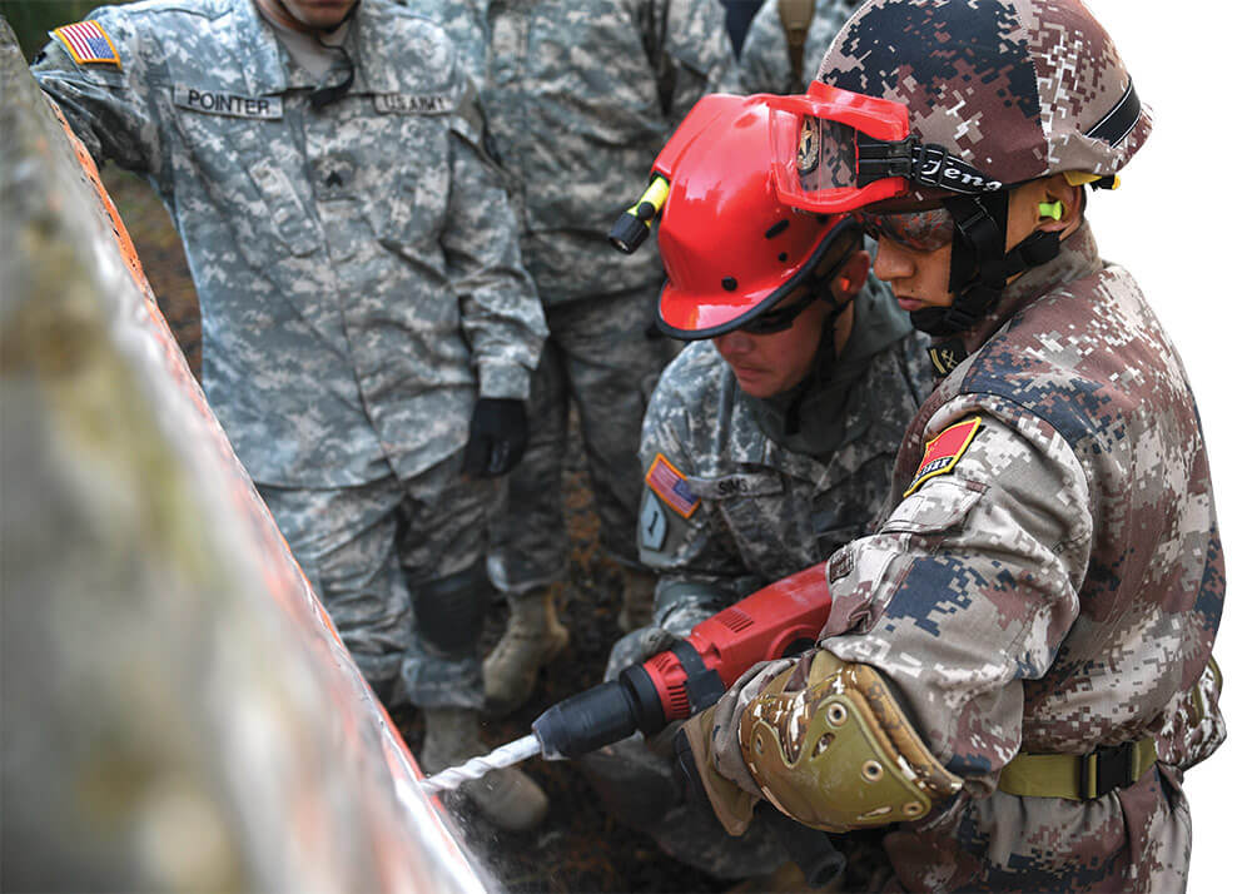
Of the power drill located at <684, 696> and the black glove, the camera is closer to the power drill.
Width-wise, the red hard hat comes in at 0.21 metres.
The combat boot located at <522, 650> is approximately 0.10 metres in width.
The distance of the red hard hat located at <730, 222> from the combat boot located at <522, 650> is about 1.22 metres.
